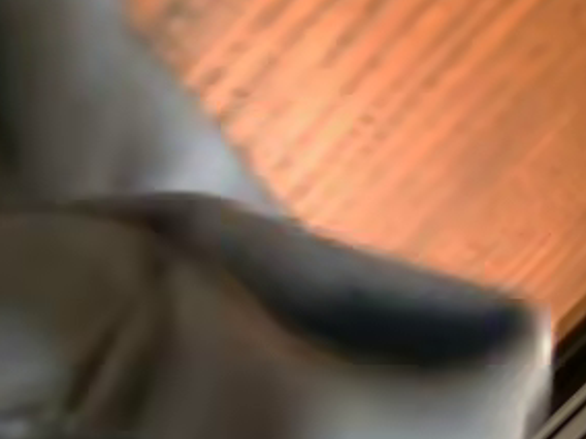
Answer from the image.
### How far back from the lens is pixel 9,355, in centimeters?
Roughly 11.3 cm from the viewpoint.

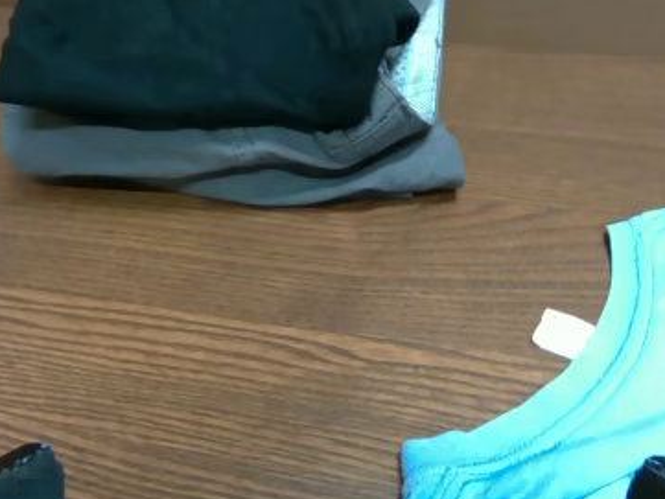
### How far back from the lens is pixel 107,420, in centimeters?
Roughly 24.4 cm from the viewpoint.

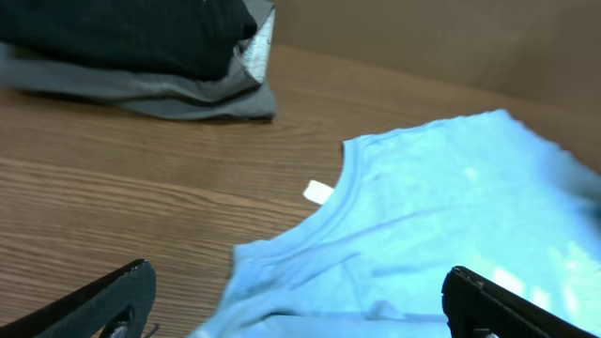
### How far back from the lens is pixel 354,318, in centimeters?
Roughly 21.2 cm from the viewpoint.

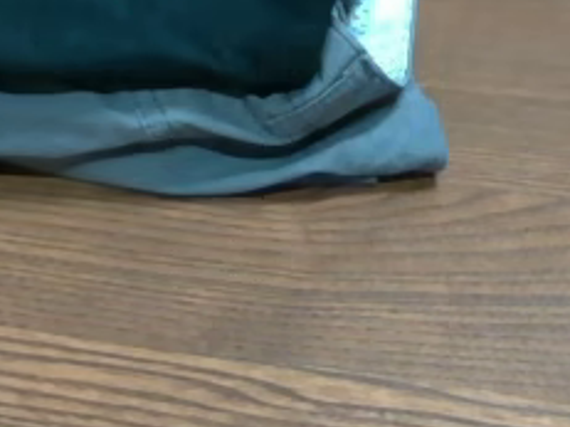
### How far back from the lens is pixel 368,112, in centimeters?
Roughly 34.7 cm from the viewpoint.

